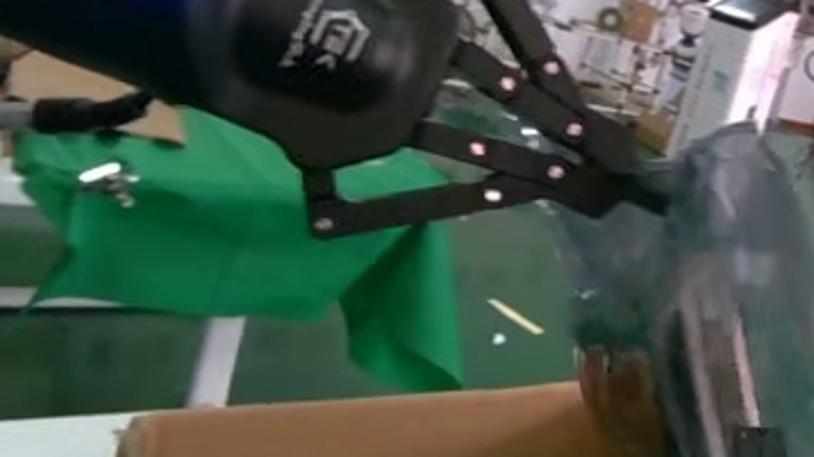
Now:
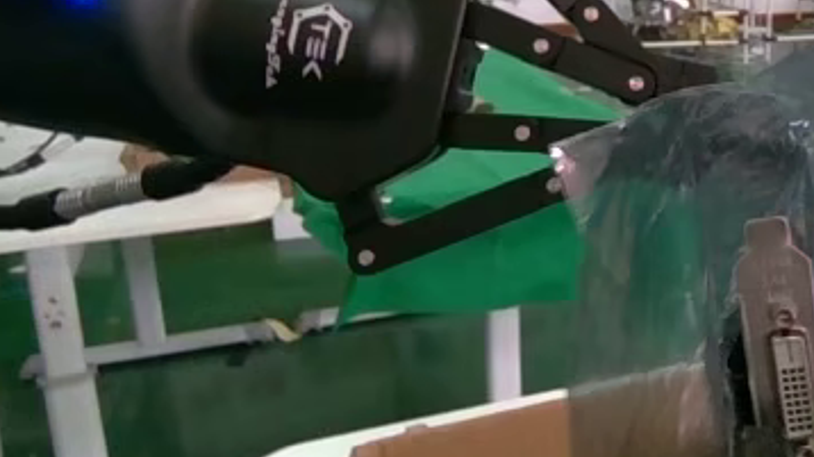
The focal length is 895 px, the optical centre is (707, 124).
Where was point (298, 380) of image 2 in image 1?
out of view
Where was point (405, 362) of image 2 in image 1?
[77, 362]
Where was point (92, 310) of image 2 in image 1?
out of view
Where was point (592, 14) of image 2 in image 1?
[551, 69]
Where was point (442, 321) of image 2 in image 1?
[139, 322]
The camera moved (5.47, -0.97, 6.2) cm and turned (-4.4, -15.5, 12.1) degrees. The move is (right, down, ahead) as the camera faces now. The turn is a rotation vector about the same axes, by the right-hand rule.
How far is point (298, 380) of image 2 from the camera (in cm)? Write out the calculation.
Match in image 1: out of view, so can't triangulate
Estimated depth ≈ 209.4 cm
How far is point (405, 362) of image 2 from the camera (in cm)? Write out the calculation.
Match in image 1: (77, 362)
Lens distortion: too large to triangulate
Estimated depth ≈ 218.9 cm
